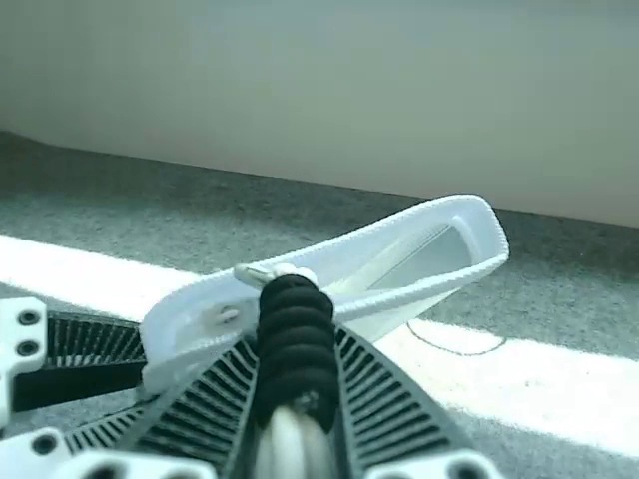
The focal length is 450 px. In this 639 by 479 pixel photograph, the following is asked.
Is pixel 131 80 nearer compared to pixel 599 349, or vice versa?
pixel 599 349

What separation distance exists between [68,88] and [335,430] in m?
0.62

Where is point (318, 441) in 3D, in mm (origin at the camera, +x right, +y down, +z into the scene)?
(-2, 40, 88)

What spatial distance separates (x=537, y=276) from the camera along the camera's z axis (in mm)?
408

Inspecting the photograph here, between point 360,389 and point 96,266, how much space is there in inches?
15.74

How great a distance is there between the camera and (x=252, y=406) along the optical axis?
9.4cm

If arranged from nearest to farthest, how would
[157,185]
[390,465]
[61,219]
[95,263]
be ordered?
[390,465]
[95,263]
[61,219]
[157,185]

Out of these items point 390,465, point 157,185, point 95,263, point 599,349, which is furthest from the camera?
point 157,185

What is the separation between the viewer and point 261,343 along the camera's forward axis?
0.360 ft

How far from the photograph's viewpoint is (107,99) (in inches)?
22.15

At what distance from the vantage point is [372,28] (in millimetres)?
428

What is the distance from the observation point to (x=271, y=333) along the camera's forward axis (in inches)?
4.35

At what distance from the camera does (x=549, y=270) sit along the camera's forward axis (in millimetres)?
414

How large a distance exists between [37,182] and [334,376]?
0.59 meters

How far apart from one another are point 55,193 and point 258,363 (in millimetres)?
532

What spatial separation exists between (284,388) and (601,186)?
46.8 cm

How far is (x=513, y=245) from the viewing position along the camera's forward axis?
17.40 inches

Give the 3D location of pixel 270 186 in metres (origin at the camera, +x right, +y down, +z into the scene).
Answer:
(-0.073, -0.065, 0.544)

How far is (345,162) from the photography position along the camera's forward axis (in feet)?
1.71

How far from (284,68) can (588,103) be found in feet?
0.98

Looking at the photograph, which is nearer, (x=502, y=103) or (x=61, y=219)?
(x=502, y=103)

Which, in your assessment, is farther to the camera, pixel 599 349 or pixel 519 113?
pixel 519 113

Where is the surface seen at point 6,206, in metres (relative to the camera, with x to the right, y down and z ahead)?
(-0.366, -0.038, 0.509)
